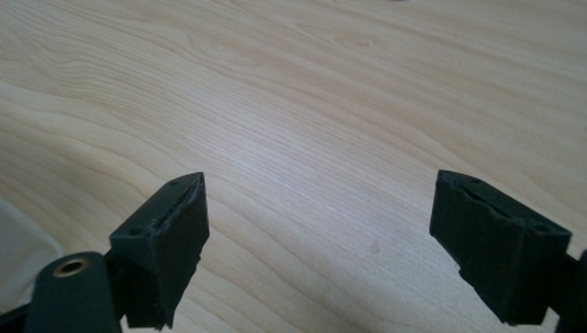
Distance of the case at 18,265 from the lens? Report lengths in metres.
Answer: It's 0.144 metres away.
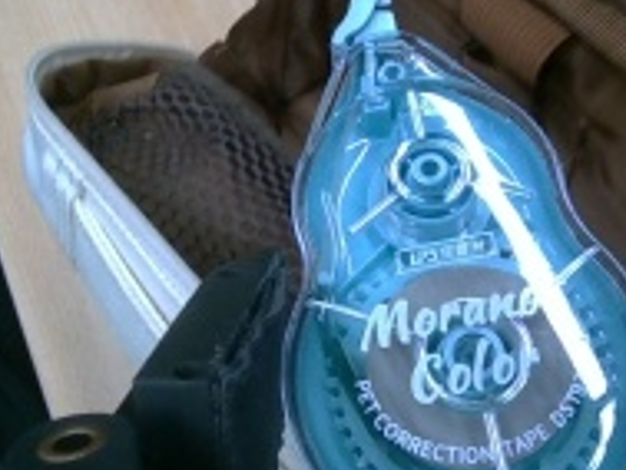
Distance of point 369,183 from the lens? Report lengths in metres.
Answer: It's 0.089 metres away.
